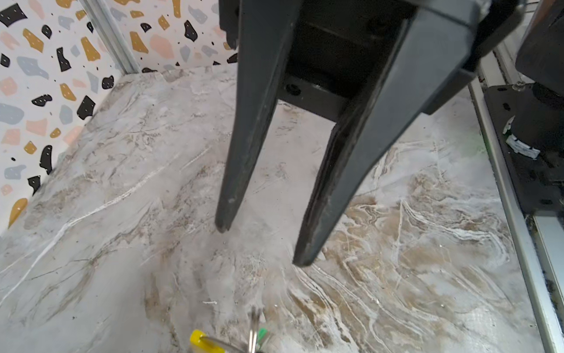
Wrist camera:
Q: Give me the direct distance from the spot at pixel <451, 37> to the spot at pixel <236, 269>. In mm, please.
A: Best guess: 305 millimetres.
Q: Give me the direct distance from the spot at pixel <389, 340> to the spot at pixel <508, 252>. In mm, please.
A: Best guess: 152 millimetres.
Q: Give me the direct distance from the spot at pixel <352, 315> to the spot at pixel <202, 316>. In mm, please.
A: Best guess: 162 millimetres.
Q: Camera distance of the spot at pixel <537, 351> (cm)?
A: Looks like 26.5 centimetres.
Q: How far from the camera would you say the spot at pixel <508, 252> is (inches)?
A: Around 12.7 inches.
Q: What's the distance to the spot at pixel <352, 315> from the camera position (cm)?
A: 29.7 centimetres from the camera.
